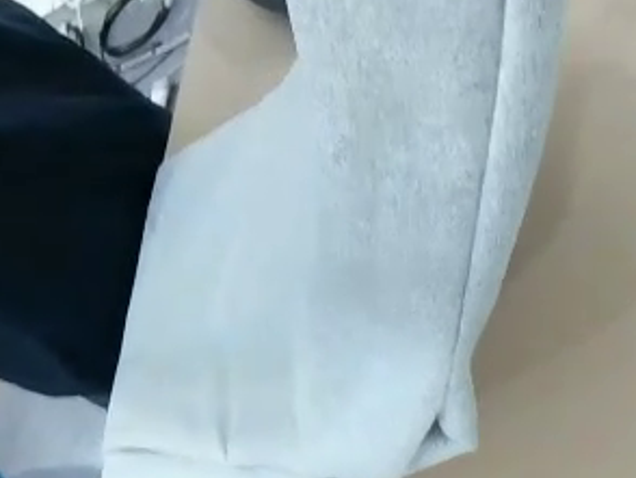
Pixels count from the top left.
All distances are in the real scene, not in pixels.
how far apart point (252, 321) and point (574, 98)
I'd say 0.263 metres.
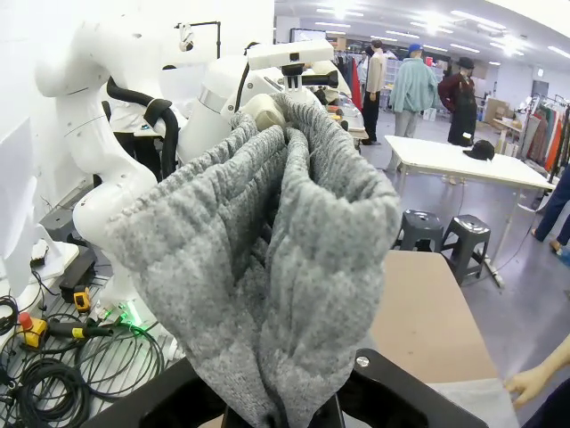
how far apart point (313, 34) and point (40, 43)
I'd say 5.395 metres.
